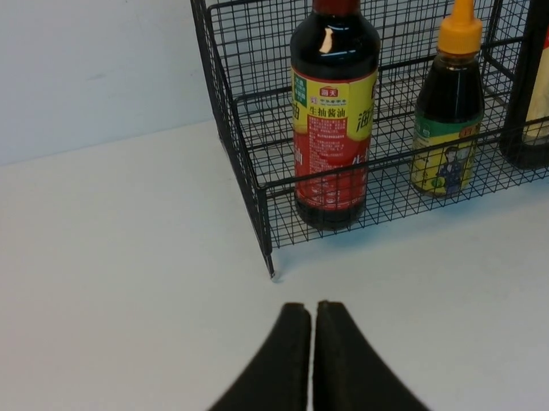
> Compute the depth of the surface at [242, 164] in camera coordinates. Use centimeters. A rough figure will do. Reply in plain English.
The distance between the lens and the surface at [242, 164] is 46cm.
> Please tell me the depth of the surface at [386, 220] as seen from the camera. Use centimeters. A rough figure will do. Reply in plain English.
The range from the camera to the surface at [386, 220] is 51cm.
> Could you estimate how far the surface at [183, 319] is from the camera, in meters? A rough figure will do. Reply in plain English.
The camera is separated from the surface at [183, 319] by 0.44m.
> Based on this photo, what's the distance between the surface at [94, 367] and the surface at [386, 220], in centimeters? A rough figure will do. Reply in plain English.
A string stretched from the surface at [94, 367] to the surface at [386, 220] would measure 29cm.
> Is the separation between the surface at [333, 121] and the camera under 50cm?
Yes
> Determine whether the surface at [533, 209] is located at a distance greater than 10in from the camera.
Yes
